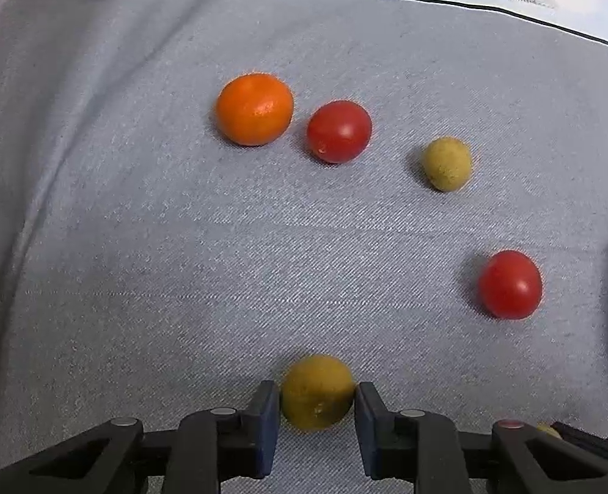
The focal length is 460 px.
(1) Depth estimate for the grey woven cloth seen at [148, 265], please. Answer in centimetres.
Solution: The camera is 20.1 centimetres from the grey woven cloth seen at [148, 265].
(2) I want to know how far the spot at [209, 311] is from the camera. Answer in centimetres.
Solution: Depth: 19.3 centimetres.
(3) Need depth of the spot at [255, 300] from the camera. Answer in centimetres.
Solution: I'd say 19.7 centimetres.
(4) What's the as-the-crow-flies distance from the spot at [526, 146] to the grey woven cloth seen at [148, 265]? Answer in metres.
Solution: Somewhere around 0.223 metres.
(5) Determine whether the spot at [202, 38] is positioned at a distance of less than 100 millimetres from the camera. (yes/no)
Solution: no
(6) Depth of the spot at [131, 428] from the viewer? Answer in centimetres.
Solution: It's 9.2 centimetres away.
